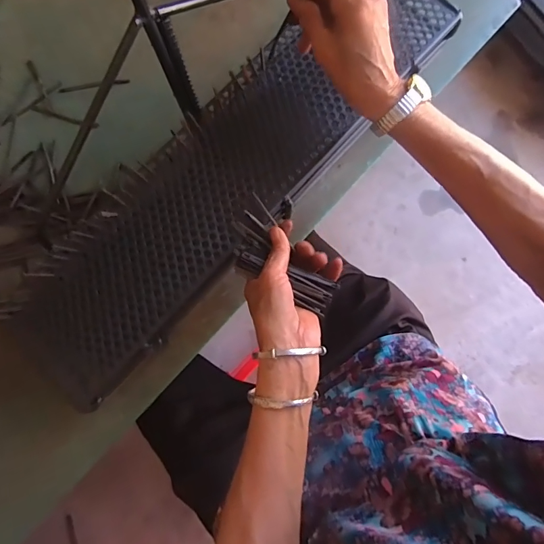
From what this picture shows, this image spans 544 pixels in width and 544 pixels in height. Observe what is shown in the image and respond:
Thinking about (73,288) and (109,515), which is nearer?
(73,288)

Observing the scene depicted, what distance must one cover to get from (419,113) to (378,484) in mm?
328

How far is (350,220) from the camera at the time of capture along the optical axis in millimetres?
1142

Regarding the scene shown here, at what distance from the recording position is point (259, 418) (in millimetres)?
333

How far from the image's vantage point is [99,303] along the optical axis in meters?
0.405

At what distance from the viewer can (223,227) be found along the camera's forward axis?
1.356 feet

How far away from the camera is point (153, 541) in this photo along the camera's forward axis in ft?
3.736

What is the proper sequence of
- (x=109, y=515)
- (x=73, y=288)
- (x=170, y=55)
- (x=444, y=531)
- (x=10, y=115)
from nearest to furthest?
(x=444, y=531), (x=170, y=55), (x=73, y=288), (x=10, y=115), (x=109, y=515)

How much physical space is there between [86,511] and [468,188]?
121.9cm

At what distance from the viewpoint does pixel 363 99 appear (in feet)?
1.116

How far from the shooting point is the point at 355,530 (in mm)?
314

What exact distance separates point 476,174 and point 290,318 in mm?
213

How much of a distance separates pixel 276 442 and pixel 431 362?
0.845 feet

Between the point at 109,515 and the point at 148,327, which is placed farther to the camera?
the point at 109,515

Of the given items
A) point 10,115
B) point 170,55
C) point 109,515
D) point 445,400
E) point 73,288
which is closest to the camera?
point 170,55

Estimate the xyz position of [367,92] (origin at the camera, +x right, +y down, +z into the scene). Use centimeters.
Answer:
(8.5, -16.3, 33.2)

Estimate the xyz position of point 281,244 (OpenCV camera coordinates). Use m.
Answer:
(0.009, -0.030, 0.384)

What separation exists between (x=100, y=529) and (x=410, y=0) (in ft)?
4.435

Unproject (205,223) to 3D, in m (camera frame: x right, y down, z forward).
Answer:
(-0.072, -0.055, 0.414)

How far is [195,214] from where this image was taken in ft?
1.361

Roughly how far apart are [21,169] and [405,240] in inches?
38.53

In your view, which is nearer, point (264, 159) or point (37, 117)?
point (264, 159)

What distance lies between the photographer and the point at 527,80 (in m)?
1.172
